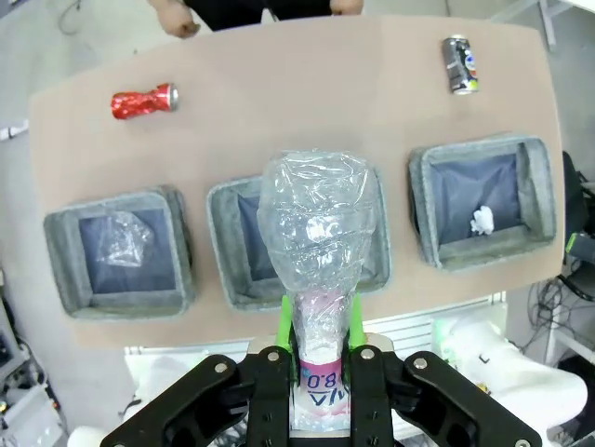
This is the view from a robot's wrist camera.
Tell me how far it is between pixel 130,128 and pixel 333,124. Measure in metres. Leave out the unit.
0.384

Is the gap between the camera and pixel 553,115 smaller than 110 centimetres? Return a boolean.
True

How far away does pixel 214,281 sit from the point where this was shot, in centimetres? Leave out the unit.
62.6

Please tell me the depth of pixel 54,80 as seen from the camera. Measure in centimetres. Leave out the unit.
135.1

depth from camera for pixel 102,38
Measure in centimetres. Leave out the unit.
132.9

